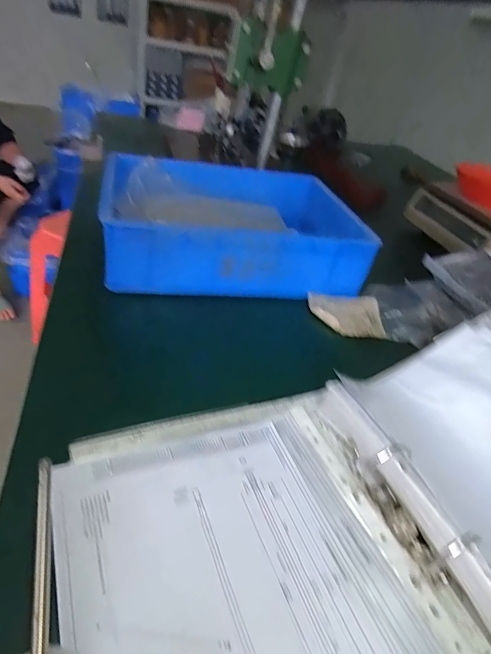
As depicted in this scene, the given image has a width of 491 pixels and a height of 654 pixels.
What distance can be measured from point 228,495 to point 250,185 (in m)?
0.576

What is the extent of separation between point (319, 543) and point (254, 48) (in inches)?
36.64

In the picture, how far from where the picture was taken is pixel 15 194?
1455 mm

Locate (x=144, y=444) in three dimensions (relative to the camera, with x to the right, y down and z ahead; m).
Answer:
(-0.095, 0.110, 0.390)

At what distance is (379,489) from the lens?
40.2 cm

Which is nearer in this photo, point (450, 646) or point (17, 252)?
point (450, 646)

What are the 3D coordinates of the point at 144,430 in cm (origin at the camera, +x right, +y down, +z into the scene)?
(-9.9, 10.1, 40.8)

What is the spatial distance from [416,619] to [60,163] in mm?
2074

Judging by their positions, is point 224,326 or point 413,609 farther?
point 224,326

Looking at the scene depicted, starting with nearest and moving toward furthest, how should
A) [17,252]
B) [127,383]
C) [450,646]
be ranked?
1. [450,646]
2. [127,383]
3. [17,252]

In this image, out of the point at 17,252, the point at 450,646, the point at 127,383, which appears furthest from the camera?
the point at 17,252

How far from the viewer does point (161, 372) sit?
24.31 inches

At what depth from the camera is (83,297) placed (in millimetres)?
581

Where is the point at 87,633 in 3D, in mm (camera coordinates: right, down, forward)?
(-100, 194, 263)

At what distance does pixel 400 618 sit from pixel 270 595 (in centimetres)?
9.6

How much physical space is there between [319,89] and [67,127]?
3.608 ft

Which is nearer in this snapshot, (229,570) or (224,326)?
(229,570)

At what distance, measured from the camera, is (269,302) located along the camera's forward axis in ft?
2.096

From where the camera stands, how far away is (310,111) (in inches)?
52.50

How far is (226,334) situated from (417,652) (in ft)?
1.403

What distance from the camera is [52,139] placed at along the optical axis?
182.3 centimetres

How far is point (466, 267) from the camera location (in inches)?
25.84

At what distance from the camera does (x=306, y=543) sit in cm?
34.0
